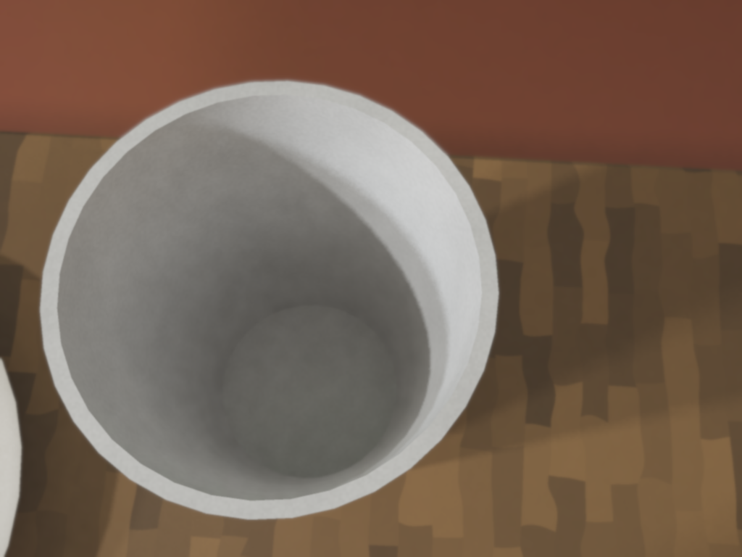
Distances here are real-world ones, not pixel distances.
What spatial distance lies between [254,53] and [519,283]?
0.844m

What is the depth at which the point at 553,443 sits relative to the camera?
0.255m

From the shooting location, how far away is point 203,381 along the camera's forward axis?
23.7 centimetres

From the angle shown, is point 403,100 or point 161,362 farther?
point 403,100

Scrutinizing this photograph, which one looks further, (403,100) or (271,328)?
(403,100)

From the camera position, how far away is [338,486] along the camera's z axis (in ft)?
0.481

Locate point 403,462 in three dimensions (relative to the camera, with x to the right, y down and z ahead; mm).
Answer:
(5, 31, 146)

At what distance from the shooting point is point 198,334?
0.230m

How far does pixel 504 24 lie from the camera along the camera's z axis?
1058 millimetres

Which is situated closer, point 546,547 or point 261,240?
point 261,240

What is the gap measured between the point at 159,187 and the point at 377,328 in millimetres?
96

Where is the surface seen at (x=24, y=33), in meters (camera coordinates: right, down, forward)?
(-0.424, -0.299, 1.054)

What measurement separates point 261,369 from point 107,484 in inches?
2.17

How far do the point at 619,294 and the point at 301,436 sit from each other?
107 mm

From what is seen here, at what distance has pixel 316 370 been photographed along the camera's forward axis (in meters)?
0.258

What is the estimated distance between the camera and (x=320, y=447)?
0.823ft

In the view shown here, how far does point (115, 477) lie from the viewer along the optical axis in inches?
9.92
